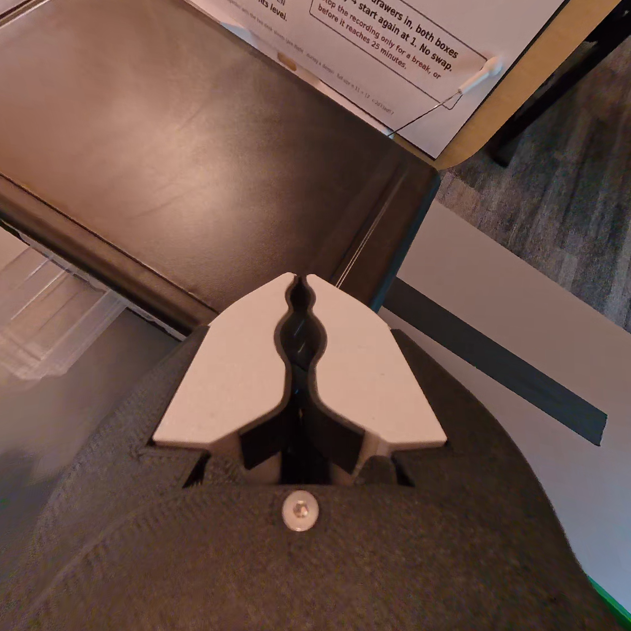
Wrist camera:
I wonder if the pale tabletop located at (528, 329) is further away from the camera than the point at (531, 53). Yes or no? Yes
So how far is the pale tabletop located at (528, 329) from the point at (202, 244)? 18.4 in
I need to know if the point at (433, 19) is closer than 20 in to the camera. Yes or no? Yes
Estimate the camera's range to the point at (202, 244). 5.4 in
What distance is the point at (12, 397) from the camera at? 11.0 in
